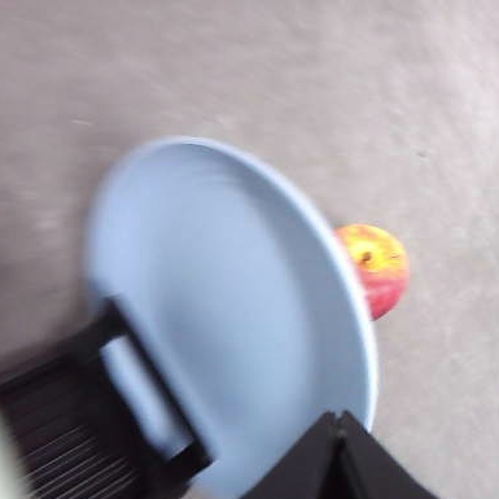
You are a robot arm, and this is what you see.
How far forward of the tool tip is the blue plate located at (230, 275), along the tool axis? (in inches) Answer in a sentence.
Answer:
Only counting the approach direction, the blue plate is forward of the fingertip plane by 7.4 inches.
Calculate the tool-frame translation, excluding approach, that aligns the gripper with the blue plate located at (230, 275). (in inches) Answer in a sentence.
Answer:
To center the blue plate located at (230, 275) on the tool axis, the gripper moves 2.2 inches left and 0.8 inches down.
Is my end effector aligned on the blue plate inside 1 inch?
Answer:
no
